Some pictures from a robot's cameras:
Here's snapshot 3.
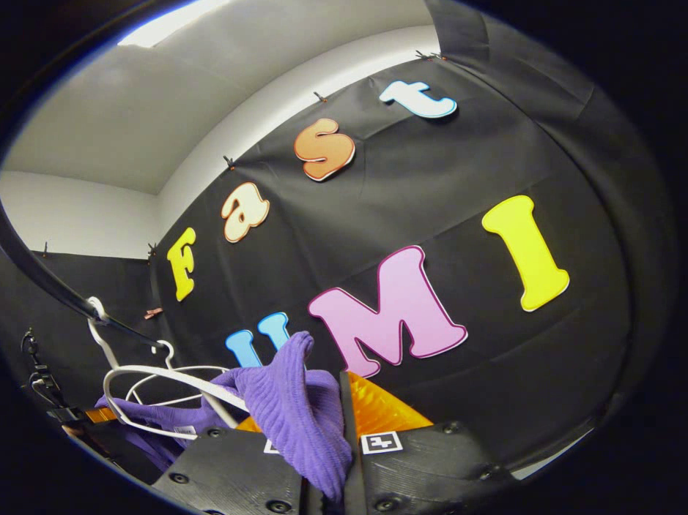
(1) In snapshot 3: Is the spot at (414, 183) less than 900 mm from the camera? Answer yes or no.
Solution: Yes
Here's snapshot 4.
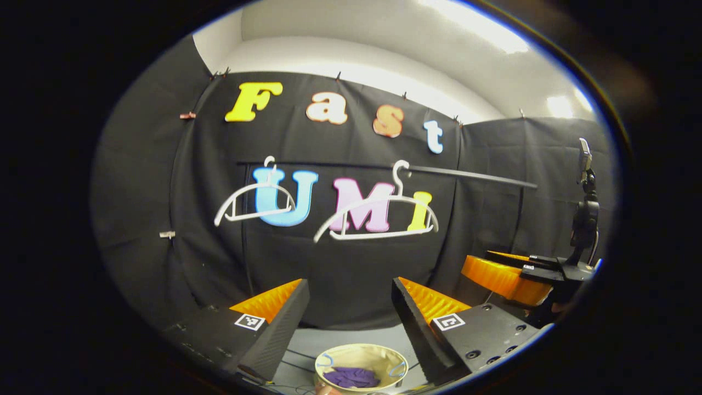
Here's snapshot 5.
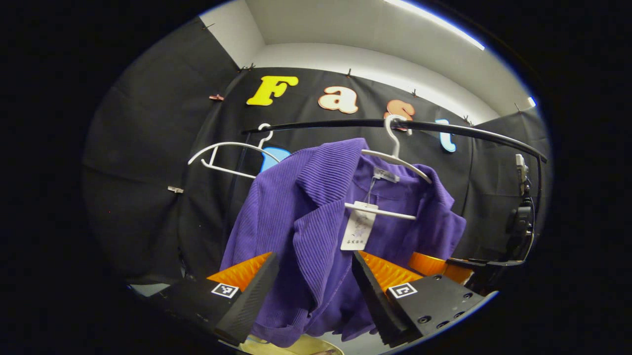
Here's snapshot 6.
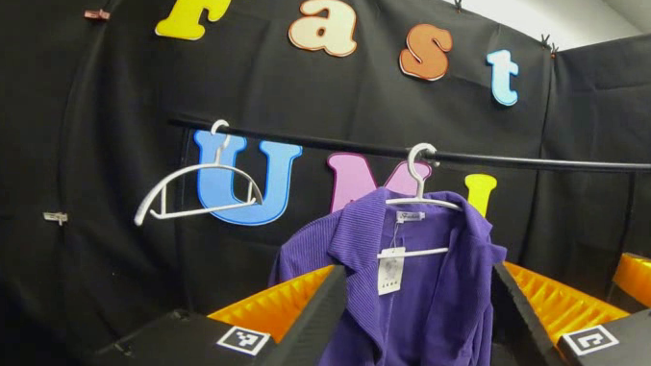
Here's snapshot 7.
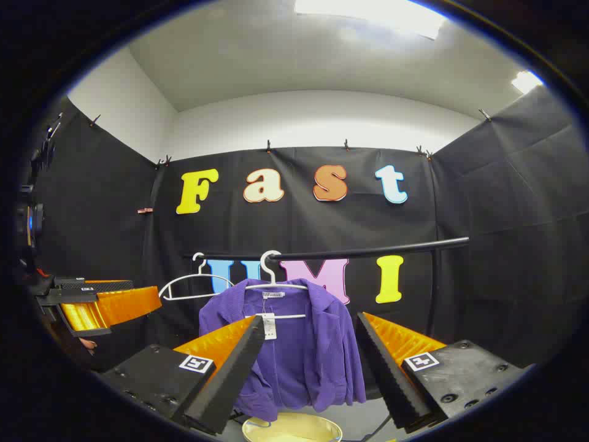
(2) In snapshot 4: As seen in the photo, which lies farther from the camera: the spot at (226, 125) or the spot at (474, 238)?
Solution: The spot at (474, 238)
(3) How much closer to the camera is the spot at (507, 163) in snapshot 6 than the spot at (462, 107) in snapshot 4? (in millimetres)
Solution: 892 mm
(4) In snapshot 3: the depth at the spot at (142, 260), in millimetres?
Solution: 1032 mm
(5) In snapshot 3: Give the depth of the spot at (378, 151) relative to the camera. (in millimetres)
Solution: 610 mm
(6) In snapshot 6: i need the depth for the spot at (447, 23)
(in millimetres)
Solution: 944 mm
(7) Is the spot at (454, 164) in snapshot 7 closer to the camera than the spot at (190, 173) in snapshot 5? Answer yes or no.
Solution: No
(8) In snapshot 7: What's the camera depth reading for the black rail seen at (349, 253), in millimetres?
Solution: 333 mm
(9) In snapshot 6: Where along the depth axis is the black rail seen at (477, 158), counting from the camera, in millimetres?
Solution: 393 mm
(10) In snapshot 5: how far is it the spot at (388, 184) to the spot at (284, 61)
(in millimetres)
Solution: 1397 mm
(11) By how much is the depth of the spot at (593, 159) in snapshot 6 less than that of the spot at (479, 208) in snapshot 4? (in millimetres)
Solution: 153 mm
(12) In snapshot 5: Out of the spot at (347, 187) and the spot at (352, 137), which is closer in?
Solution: The spot at (347, 187)
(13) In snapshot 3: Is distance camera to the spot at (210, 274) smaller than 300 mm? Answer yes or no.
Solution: No
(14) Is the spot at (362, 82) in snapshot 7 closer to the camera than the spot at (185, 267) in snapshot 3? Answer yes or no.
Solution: No
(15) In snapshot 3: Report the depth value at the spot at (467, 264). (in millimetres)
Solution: 458 mm
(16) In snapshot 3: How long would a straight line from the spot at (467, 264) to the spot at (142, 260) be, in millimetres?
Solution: 1592 mm
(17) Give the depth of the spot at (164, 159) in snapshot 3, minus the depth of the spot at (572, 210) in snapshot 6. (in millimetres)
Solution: 695 mm
